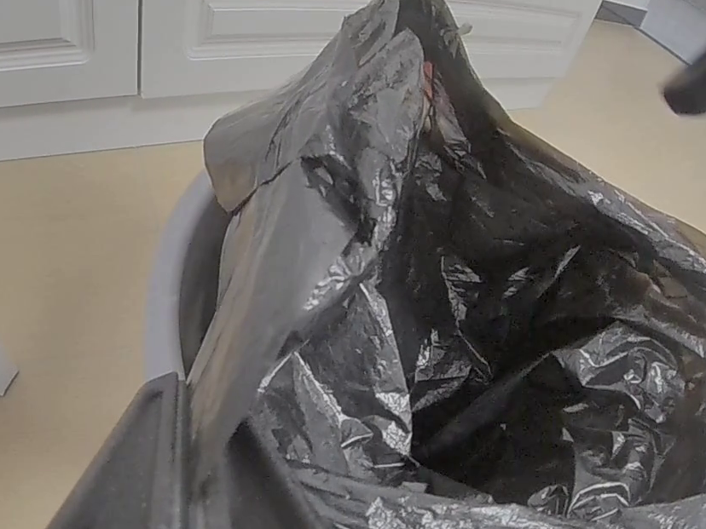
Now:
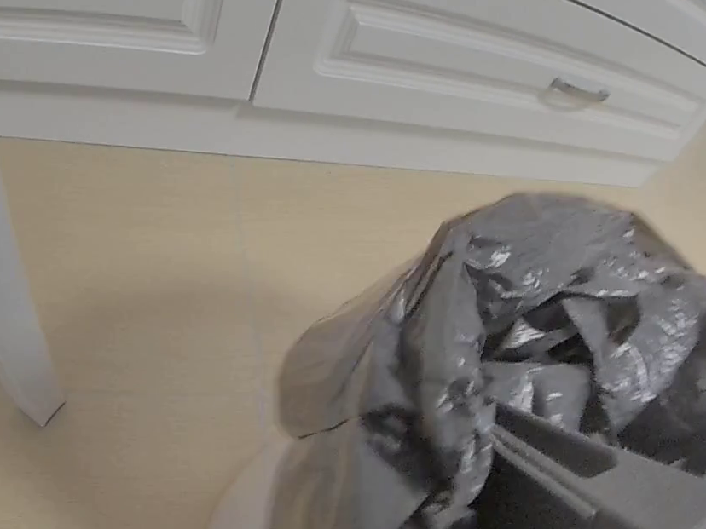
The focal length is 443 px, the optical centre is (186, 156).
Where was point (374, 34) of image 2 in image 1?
[230, 17]
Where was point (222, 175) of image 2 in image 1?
[130, 164]
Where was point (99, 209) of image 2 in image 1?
[26, 212]
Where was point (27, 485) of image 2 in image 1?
out of view
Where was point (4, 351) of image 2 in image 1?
out of view
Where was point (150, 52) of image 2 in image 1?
[43, 69]
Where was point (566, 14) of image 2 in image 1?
out of view
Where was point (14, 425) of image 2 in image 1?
out of view
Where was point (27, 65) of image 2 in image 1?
out of view
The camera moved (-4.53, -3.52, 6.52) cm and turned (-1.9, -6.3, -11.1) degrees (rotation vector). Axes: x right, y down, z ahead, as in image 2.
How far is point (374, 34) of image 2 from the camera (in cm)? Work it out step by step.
Match in image 1: (230, 17)
Lens distortion: too large to triangulate
Depth by eye ≈ 37.5 cm
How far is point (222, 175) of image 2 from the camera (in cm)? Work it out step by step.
Match in image 1: (130, 164)
Lens distortion: small
Without the rotation = (130, 164) rotated by (1.9, 6.3, 11.1) degrees = (180, 143)
Shift in x = 180 − 222 = -42 px
Pixels from centre = 180 − 186 = -6 px
Depth = (focal length × move right − pixels from centre × move ahead) ÷ shift = (443 × (-4.53) − (-6) × 6.52) ÷ (-42) = (-2006.79 − (-39.12)) ÷ (-42) = -1967.67 ÷ (-42) = 46.8 cm
